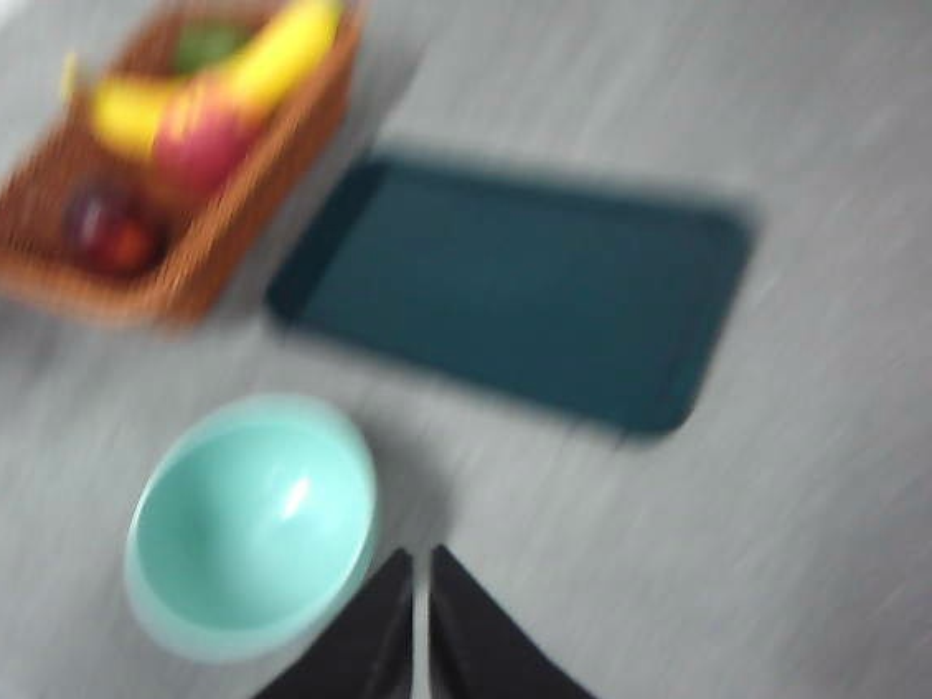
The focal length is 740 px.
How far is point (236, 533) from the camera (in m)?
0.394
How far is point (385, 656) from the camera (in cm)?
8.7
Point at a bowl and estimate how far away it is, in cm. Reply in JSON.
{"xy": [251, 525], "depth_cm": 39.6}
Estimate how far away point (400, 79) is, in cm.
56.2
